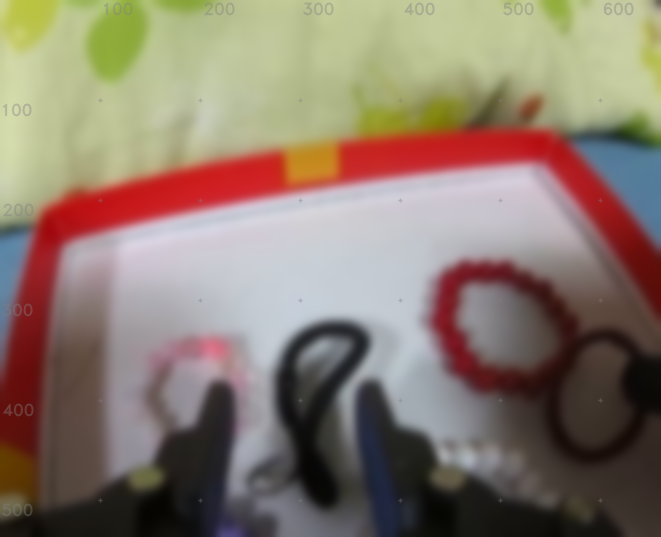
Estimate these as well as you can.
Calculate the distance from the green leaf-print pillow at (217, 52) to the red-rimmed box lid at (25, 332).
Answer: 14.5 centimetres
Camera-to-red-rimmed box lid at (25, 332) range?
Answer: 14.0 centimetres
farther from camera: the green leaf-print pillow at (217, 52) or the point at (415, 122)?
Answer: The point at (415, 122)
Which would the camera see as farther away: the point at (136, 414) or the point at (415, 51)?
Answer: The point at (415, 51)
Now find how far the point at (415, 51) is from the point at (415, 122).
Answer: 3.8 centimetres
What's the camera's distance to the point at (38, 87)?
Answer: 17.0 centimetres
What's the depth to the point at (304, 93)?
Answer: 20.2 centimetres
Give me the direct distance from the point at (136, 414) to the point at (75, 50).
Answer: 16.5 centimetres
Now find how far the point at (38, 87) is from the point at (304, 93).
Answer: 12.9 centimetres
